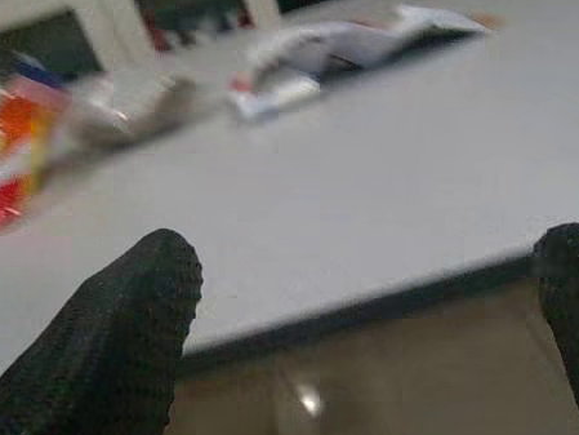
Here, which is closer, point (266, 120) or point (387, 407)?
point (266, 120)

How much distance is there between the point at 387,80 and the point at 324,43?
0.06 m

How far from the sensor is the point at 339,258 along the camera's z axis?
229mm

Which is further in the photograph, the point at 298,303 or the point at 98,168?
the point at 98,168

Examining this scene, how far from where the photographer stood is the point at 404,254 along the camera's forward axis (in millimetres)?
217

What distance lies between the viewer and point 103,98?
43.5 cm

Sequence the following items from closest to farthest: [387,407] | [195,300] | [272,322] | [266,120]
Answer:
[195,300], [272,322], [266,120], [387,407]

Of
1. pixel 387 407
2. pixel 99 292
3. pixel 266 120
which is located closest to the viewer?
pixel 99 292

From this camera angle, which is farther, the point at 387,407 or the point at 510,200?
the point at 387,407

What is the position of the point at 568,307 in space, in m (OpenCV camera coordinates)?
(0.048, 0.016, 0.086)

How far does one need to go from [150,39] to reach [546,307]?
125.2 centimetres

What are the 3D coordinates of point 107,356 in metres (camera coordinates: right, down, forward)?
(-0.023, 0.017, 0.067)

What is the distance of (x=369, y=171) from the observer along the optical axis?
0.29 m

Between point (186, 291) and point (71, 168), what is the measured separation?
1.261 ft

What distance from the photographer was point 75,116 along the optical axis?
43.3cm

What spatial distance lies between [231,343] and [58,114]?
286 mm

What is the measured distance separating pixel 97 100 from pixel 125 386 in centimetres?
40.5

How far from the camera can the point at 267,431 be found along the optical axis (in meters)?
0.86

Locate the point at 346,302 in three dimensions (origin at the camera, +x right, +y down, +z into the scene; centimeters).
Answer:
(2.2, 3.3, 20.5)

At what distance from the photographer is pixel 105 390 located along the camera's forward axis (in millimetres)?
66

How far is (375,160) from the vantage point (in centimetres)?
29.4

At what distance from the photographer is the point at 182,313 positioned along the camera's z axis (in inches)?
3.74

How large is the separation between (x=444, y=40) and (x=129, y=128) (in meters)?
0.28
